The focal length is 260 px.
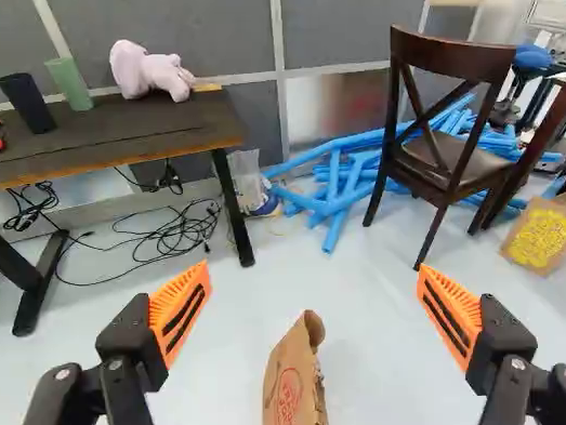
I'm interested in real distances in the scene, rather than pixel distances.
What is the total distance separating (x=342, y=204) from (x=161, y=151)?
0.850 metres

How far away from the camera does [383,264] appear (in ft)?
3.941

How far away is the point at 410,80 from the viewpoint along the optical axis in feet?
2.648

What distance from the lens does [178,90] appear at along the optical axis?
3.603ft

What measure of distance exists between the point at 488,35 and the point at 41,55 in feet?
7.762

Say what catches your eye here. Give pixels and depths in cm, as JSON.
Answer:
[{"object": "floor", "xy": [380, 369], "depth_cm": 86.8}, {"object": "chair", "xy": [461, 163], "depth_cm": 79.4}, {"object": "black cup", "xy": [26, 106], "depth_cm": 86.4}, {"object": "table", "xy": [153, 125], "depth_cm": 93.5}, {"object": "brown paper bag", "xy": [287, 395], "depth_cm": 69.7}]

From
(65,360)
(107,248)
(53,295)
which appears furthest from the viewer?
(107,248)

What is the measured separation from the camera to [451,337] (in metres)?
0.125

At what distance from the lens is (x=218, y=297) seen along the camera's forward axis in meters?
1.150

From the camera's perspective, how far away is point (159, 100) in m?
1.127

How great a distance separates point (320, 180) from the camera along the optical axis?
1589 millimetres

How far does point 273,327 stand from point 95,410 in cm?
98.5

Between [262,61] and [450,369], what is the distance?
1.557 metres

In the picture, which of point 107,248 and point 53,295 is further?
point 107,248

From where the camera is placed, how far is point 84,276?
1.303 m

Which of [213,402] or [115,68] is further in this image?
[115,68]

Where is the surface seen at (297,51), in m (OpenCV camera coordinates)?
(0.075, -0.816, 1.307)

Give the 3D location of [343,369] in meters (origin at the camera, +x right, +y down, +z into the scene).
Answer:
(0.216, 0.557, 0.882)
